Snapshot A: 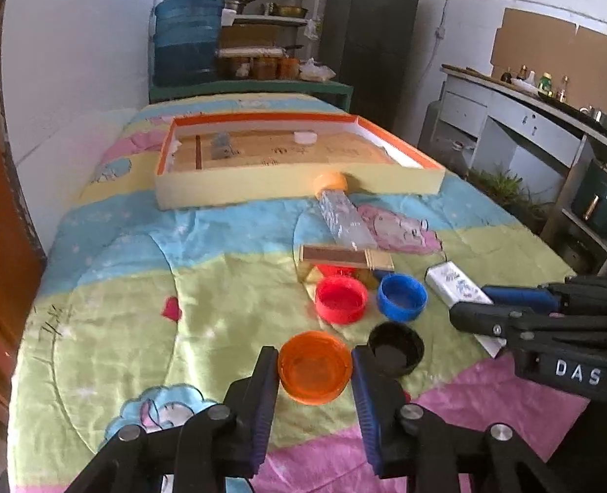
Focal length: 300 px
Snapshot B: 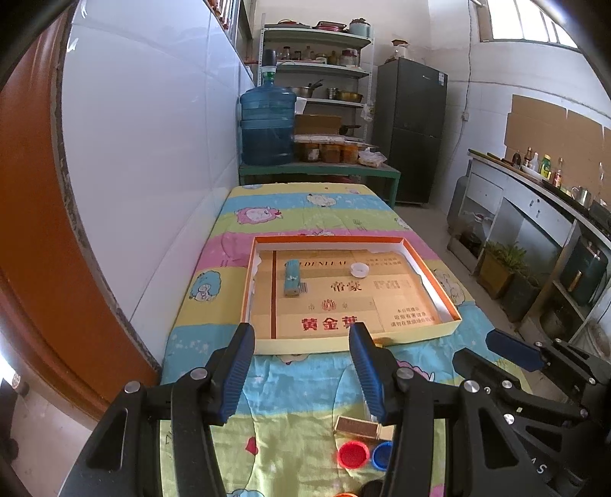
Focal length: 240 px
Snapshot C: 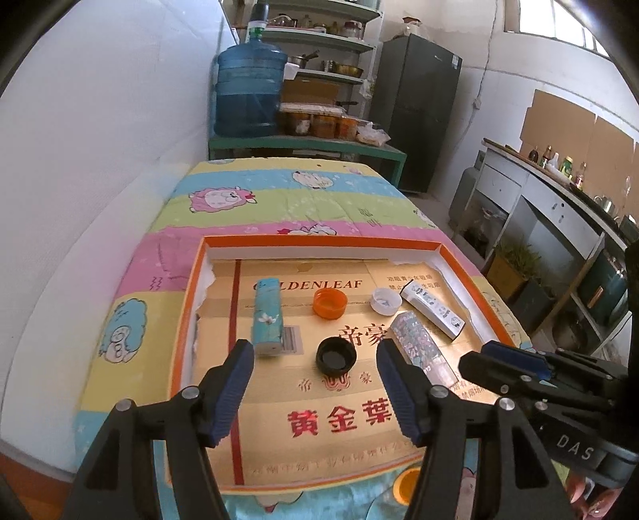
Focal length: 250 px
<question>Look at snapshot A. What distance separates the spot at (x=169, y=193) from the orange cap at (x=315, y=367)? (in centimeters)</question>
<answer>roughly 18.8 centimeters</answer>
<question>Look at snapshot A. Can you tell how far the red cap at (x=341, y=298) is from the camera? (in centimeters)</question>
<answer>roughly 17.6 centimeters</answer>
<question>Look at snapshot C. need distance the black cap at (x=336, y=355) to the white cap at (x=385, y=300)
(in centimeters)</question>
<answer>roughly 7.7 centimeters</answer>
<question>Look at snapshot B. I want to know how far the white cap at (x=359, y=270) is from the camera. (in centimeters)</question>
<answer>roughly 38.3 centimeters</answer>
